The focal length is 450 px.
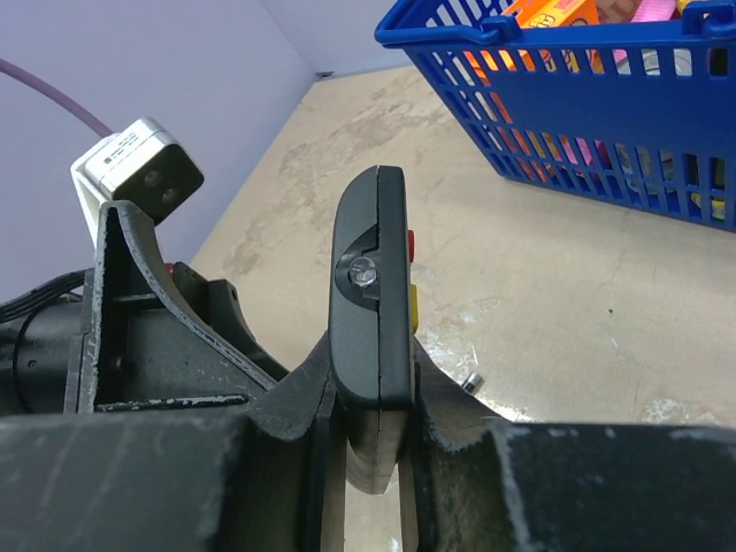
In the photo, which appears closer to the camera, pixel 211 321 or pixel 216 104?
pixel 211 321

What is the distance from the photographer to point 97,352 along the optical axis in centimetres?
15.5

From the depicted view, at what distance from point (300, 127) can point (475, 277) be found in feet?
1.745

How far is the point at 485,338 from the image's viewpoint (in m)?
0.410

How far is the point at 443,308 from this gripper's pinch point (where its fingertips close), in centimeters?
31.1

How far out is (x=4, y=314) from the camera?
0.656 feet

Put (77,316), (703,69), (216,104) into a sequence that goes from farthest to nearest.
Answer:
(216,104)
(703,69)
(77,316)

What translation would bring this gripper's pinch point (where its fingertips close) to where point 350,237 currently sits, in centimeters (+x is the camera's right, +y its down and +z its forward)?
(-0.3, -2.6, -6.9)

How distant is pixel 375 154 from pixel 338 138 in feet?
0.369

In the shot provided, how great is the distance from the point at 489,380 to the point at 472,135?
23.6cm

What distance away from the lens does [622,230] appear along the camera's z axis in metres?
0.391

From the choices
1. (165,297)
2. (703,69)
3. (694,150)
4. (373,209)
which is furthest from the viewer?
(694,150)

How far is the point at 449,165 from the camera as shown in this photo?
0.557 m

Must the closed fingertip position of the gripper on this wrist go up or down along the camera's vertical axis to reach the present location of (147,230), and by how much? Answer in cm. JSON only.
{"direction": "up", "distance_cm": 3.9}

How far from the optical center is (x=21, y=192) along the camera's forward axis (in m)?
0.635

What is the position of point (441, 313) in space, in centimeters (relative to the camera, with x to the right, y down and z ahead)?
(6.3, 3.0, 45.1)

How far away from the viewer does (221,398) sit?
6.40 inches

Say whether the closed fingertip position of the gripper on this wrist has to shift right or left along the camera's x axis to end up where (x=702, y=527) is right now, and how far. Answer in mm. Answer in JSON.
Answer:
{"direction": "right", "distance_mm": 23}

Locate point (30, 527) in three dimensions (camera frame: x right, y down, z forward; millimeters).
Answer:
(-23, 16, 29)

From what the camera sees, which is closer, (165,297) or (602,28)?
(165,297)

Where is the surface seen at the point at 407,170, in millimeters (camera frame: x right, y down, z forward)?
(40, -147, 595)

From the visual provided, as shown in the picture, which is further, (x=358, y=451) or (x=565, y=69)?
(x=565, y=69)

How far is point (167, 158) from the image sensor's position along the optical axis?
221 millimetres

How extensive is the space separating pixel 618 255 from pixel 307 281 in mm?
361

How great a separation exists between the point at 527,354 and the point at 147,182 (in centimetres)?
30.9

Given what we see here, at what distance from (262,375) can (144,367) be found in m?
0.044

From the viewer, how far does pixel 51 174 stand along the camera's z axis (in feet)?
2.147
